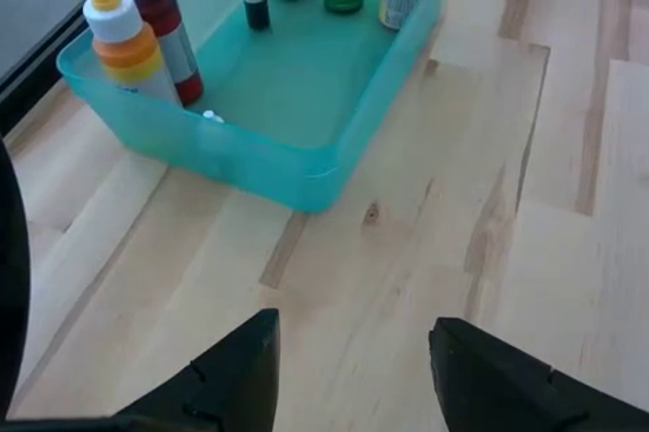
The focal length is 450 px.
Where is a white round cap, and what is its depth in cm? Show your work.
Pixel: (116, 25)
Edge pixels: (87, 21), (141, 21)
Apparent size = 141 - 87 = 54 px
Real size ≈ 2.7 cm
Distance from the camera = focal length × real size / apparent size = 450 × 2.7 / 54 = 22.5 cm
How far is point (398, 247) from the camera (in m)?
0.266
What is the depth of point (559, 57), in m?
0.341
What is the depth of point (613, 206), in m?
0.273
